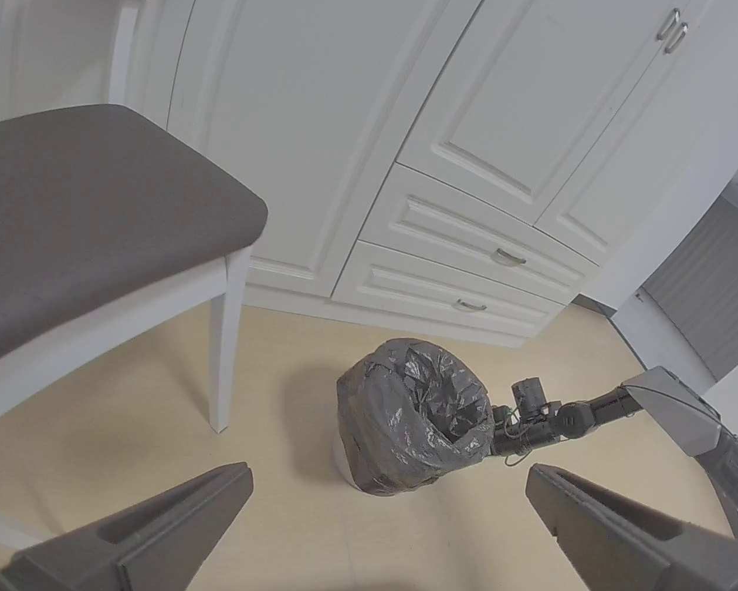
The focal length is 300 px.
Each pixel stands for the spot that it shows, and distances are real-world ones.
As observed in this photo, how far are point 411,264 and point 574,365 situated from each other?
43.41 inches

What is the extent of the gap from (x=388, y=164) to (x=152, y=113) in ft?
1.388

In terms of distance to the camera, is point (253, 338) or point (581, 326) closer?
point (253, 338)

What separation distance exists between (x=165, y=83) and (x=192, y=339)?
49.3 centimetres

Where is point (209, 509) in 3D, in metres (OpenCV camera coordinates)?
(-0.043, 0.055, 0.064)

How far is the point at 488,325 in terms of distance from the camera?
0.953m

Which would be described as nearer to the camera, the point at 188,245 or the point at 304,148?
the point at 188,245

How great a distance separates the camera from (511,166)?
58.0 cm

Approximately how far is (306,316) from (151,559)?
0.766 meters

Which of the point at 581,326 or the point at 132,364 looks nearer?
the point at 132,364

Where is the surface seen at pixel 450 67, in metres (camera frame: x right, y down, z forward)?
(0.131, -0.388, 0.437)

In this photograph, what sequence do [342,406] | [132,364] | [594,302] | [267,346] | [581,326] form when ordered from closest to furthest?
[342,406] < [132,364] < [267,346] < [581,326] < [594,302]

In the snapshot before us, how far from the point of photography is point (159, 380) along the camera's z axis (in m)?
0.509

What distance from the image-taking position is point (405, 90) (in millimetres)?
459

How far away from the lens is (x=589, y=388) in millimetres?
1155

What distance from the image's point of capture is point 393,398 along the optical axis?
0.388 metres

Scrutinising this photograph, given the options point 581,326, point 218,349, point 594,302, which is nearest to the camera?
point 218,349

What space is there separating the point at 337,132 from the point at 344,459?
58.3 cm

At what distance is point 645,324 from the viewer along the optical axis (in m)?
2.681

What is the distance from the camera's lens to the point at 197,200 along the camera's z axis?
0.226m

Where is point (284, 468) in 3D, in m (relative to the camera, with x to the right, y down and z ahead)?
(-0.157, 0.309, 0.491)

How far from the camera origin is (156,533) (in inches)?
1.78

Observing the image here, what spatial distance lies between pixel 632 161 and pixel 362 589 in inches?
43.73
